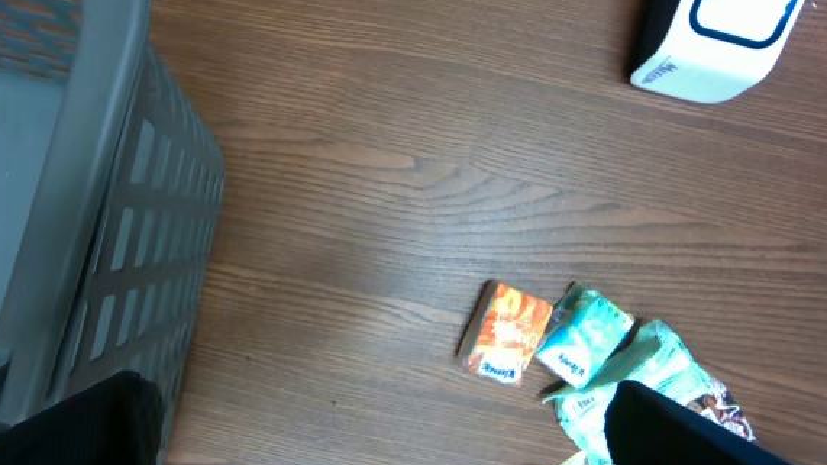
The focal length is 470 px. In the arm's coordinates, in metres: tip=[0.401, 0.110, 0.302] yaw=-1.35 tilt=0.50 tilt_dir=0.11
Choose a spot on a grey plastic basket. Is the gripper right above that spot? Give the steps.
Grey plastic basket: pixel (68, 173)
Where the gripper would land: (355, 289)
Error right in the image: about -0.075 m
Error up in the image: about 0.050 m
Image right, in the arm's axes = (cos(yaw), sin(yaw)) = (cos(-1.35), sin(-1.35)) = (0.219, -0.976)
Image up, in the arm's axes = (-sin(yaw), cos(yaw)) = (0.976, 0.219)
Move = error right * image right + error up * image up = -0.075 * (0.219, -0.976) + 0.050 * (0.976, 0.219) = (0.032, 0.084) m
New position = tip + move = (0.401, 0.110) + (0.032, 0.084) = (0.433, 0.194) m
Distance to move = sqrt(0.032^2 + 0.084^2) = 0.090 m
Lined up (within 0.02 m)? 0.090 >= 0.02, so no
